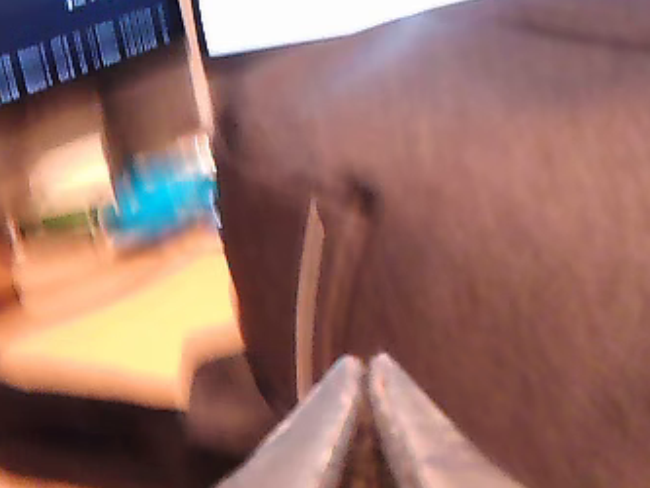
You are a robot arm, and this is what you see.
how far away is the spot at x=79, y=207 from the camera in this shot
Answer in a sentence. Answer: By my estimate, the spot at x=79, y=207 is 59.1 cm from the camera.
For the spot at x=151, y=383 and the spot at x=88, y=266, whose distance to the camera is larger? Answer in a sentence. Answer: As for the spot at x=151, y=383 and the spot at x=88, y=266, the farther away is the spot at x=88, y=266.
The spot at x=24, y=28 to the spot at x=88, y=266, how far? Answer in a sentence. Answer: From the spot at x=24, y=28 to the spot at x=88, y=266 it is 15.4 cm.
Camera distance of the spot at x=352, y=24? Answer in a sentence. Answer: The z-distance from the camera to the spot at x=352, y=24 is 60.8 cm.
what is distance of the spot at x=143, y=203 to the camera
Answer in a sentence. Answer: Along the camera's viewing axis, the spot at x=143, y=203 is 61.5 cm out.
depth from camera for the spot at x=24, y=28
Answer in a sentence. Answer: Seen from the camera, the spot at x=24, y=28 lies at a depth of 51.6 cm.
